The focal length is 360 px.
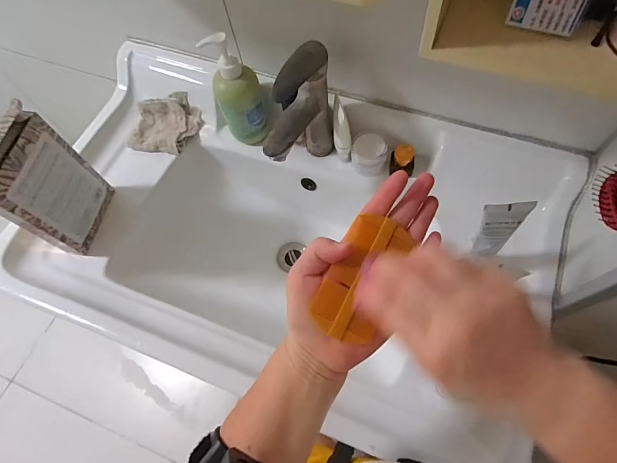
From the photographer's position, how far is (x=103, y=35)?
108.4 centimetres

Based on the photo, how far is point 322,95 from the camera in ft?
1.674

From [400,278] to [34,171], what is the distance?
489mm

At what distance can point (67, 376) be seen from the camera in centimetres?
127.3

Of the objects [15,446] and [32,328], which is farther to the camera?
[32,328]

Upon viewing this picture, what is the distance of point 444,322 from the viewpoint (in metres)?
0.206

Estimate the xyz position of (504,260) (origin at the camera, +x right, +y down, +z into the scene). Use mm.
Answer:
(292, 43, 512)

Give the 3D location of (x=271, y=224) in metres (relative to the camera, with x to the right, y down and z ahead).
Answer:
(-0.067, -0.013, 0.700)

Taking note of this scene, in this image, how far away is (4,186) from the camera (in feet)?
1.468

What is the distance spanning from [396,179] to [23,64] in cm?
111.9

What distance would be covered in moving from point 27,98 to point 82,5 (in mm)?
289

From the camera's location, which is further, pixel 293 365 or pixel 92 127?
pixel 92 127

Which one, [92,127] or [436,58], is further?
[92,127]

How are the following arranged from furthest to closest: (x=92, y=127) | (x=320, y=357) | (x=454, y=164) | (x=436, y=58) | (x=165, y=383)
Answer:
(x=165, y=383), (x=92, y=127), (x=454, y=164), (x=436, y=58), (x=320, y=357)

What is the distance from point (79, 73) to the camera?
1080mm

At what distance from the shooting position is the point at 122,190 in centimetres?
62.8

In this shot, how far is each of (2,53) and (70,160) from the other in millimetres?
667

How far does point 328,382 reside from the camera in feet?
0.938

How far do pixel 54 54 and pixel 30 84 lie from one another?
0.341ft

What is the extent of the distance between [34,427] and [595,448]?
1610 millimetres

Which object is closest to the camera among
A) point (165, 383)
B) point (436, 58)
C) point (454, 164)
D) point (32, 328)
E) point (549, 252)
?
point (436, 58)

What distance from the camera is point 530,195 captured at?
1.665ft

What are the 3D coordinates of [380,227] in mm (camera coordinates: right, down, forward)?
(61, -3, 293)
